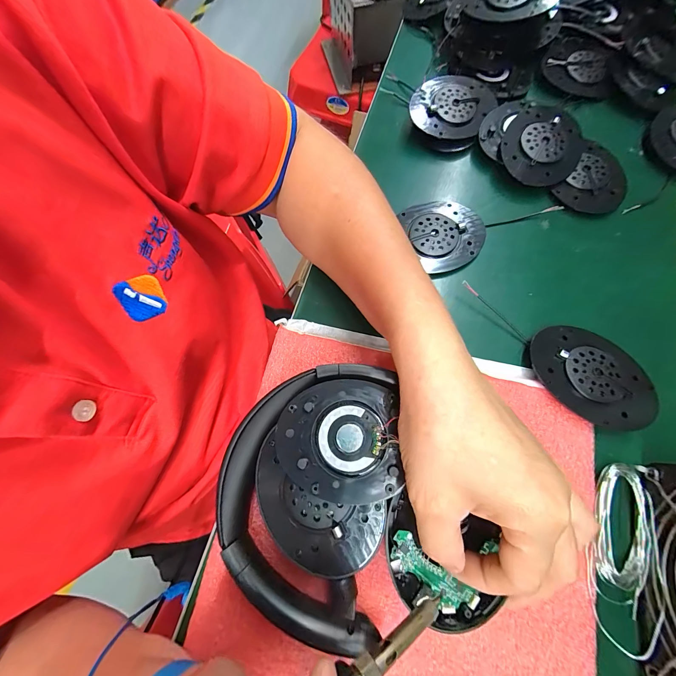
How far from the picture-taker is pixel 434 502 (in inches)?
5.45

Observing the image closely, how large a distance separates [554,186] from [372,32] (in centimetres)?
58.9

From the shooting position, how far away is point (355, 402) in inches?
7.45

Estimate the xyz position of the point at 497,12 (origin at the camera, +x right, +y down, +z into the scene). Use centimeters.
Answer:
(15.0, -30.7, 28.7)

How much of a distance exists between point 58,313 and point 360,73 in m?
0.793

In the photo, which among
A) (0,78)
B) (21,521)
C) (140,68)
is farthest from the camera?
(21,521)

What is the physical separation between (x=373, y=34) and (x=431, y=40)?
0.373 meters

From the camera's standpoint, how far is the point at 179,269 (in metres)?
0.201

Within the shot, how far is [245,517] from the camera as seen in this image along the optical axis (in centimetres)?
18.6

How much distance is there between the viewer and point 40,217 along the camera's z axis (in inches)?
5.30

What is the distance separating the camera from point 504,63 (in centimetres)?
31.0

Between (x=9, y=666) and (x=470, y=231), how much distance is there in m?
0.433

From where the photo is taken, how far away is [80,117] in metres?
0.136

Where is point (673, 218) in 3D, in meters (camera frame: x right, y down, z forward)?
(0.289, -0.103, 0.263)

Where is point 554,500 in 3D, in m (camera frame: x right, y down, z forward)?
(0.089, 0.067, 0.126)

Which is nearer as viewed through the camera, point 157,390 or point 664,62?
point 157,390

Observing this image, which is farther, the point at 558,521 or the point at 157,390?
the point at 157,390

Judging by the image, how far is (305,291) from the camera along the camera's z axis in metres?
0.263

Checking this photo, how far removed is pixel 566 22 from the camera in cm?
30.9

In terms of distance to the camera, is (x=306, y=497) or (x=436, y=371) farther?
(x=306, y=497)

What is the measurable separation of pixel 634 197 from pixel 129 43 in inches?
15.02

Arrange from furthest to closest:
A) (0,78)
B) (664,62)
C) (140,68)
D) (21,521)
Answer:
(664,62) > (21,521) > (140,68) > (0,78)

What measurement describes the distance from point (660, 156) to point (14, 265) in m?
0.478
